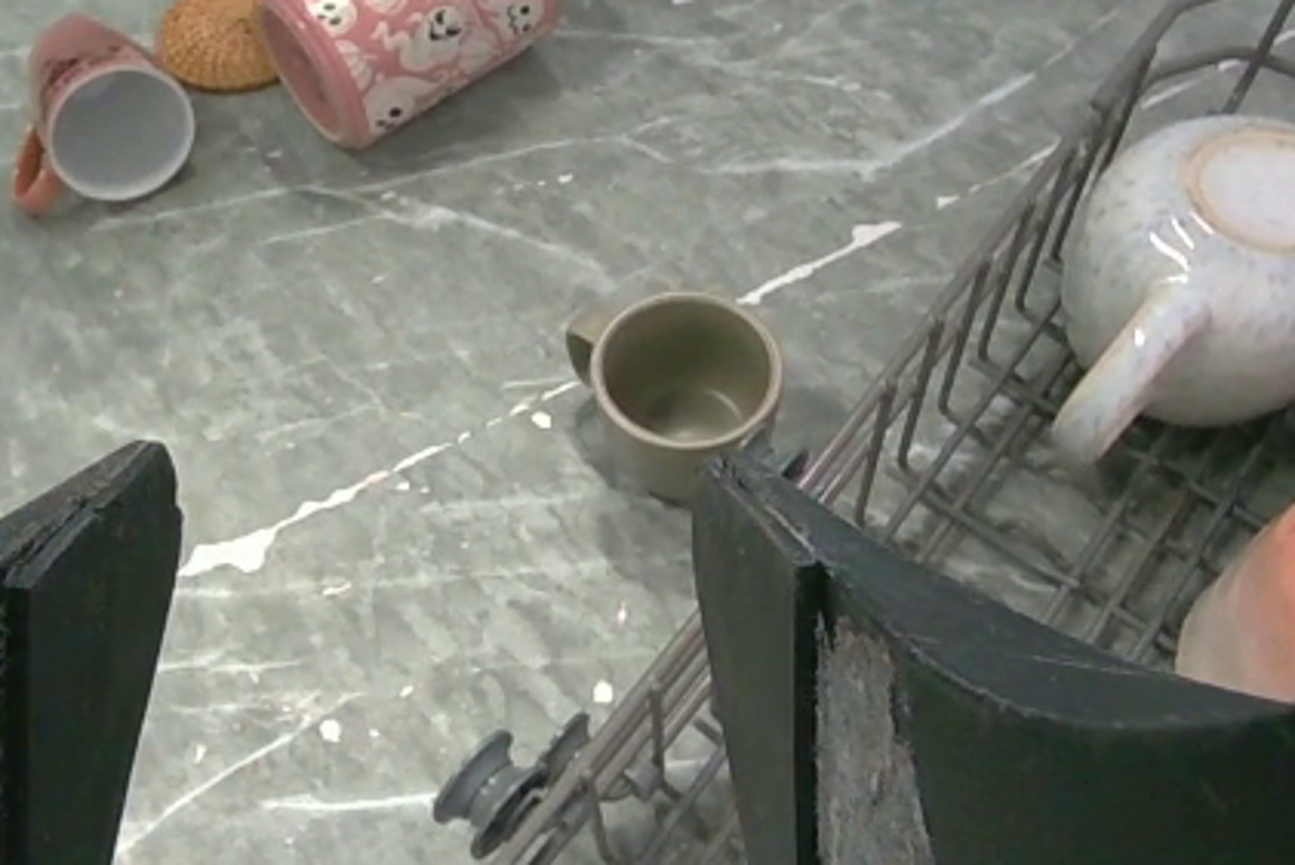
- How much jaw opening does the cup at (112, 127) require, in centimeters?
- 7.3 centimeters
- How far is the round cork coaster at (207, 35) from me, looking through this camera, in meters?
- 0.641 meters
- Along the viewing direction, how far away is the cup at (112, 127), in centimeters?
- 55.8 centimeters
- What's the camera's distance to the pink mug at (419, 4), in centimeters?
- 53.8 centimeters
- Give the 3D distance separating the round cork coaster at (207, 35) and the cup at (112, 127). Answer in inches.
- 4.2 inches
